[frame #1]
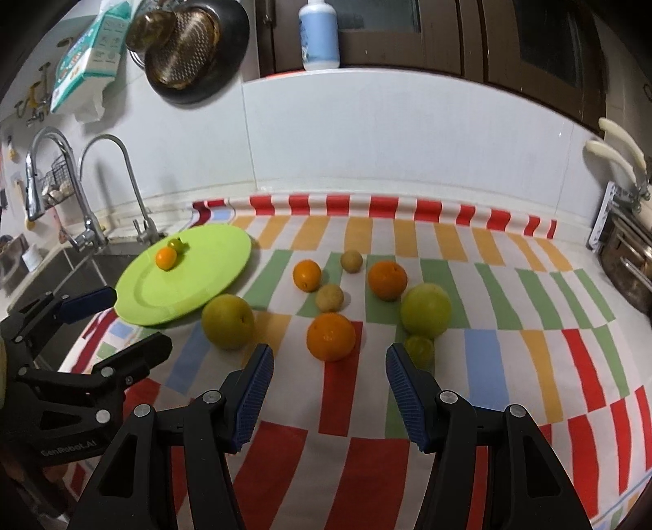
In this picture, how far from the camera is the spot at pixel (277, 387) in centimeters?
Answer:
18.8 centimetres
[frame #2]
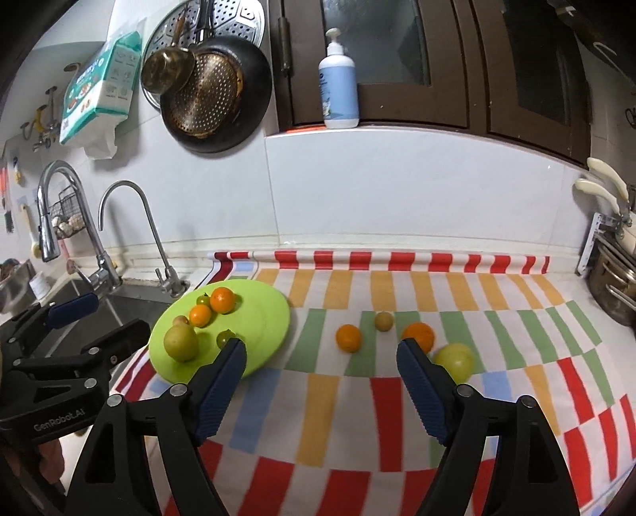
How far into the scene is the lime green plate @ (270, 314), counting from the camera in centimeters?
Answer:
34.3 centimetres
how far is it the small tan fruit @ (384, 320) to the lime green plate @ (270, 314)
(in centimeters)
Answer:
15.8 centimetres
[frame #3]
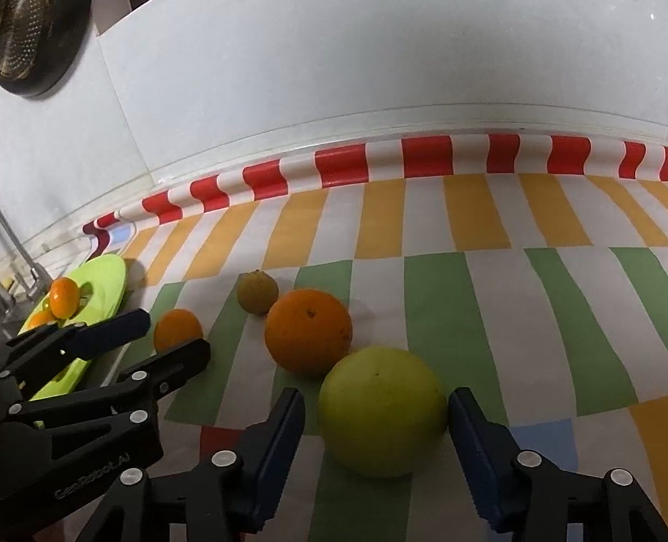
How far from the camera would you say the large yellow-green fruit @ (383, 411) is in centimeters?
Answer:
9.5 centimetres
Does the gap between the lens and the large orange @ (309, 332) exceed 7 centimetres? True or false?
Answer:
true
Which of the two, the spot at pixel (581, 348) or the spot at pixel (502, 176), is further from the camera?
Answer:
the spot at pixel (502, 176)
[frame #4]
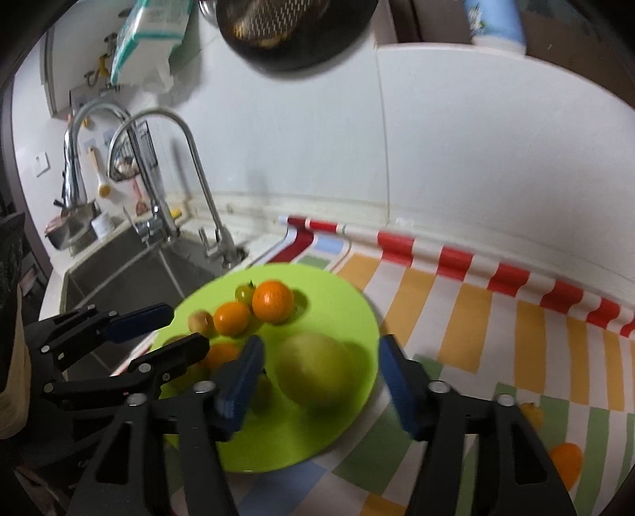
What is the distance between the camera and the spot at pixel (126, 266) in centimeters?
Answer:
46.0 centimetres
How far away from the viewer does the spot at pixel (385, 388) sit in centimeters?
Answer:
16.7 centimetres
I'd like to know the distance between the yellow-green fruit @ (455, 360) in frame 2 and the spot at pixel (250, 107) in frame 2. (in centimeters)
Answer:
44.1 centimetres
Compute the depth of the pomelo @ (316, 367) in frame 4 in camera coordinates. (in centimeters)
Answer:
13.1 centimetres
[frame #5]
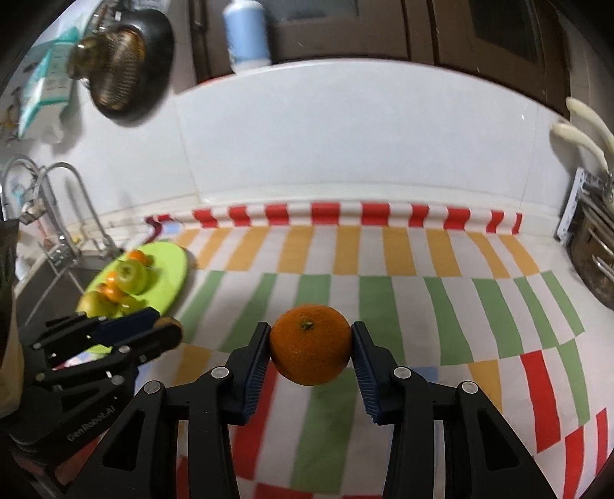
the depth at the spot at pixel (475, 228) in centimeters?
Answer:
31.9 centimetres
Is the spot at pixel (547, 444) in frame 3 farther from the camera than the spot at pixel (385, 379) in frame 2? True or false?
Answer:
false
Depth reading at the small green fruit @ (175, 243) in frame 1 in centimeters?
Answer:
33.6 centimetres
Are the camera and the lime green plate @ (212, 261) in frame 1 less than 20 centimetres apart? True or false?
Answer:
false
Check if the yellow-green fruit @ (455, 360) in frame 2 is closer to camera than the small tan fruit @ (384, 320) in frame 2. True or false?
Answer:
true
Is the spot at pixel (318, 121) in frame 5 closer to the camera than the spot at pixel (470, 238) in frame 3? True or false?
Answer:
false
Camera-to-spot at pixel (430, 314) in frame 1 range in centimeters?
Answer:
19.8 centimetres
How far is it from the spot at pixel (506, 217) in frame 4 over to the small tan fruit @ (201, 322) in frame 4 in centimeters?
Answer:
32.4 centimetres
